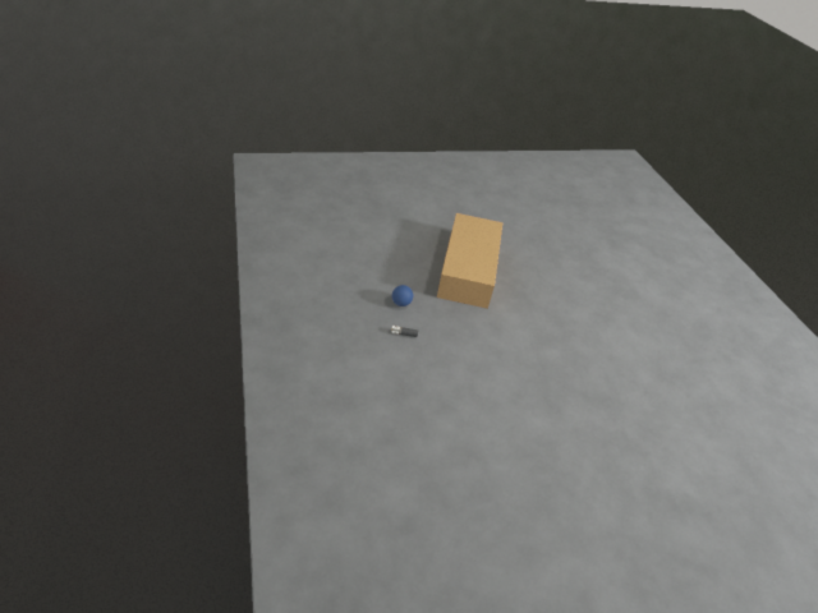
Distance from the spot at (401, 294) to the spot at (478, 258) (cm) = 18.7
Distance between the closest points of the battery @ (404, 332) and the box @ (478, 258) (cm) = 11.4
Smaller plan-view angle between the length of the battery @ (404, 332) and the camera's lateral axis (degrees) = 7
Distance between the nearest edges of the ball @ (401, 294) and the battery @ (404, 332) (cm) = 5.5
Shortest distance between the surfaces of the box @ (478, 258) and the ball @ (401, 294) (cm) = 5.6
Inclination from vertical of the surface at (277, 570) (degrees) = 90
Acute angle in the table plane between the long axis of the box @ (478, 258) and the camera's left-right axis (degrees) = 79
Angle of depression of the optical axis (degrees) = 43
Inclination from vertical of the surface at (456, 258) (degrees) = 90
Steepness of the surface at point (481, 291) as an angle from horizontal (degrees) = 90
